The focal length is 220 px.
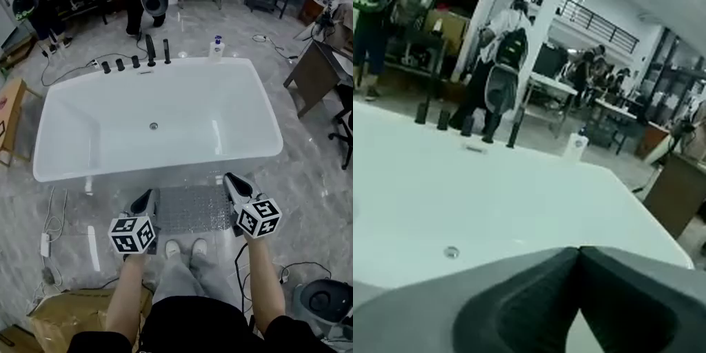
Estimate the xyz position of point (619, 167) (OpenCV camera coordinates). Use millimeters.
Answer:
(1393, -124, 3213)

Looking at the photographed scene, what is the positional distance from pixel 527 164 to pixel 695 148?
1.562 meters

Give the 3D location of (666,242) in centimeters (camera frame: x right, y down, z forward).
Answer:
(49.9, 26.8, 72.0)

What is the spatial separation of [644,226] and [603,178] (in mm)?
359

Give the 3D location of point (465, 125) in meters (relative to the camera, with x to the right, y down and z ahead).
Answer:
(-0.285, -0.217, 0.949)

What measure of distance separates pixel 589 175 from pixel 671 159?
968mm

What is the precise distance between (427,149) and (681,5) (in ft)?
13.260

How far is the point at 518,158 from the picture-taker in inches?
38.93

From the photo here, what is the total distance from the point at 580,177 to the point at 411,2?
335.7 cm

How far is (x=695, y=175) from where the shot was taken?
1.340 meters

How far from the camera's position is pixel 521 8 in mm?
1864

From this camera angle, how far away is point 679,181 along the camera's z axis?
4.835 feet

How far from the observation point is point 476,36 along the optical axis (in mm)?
3081

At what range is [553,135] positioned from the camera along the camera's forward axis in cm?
344.6

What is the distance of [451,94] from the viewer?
304.4cm

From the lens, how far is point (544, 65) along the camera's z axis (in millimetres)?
3285

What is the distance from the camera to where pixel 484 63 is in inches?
77.74
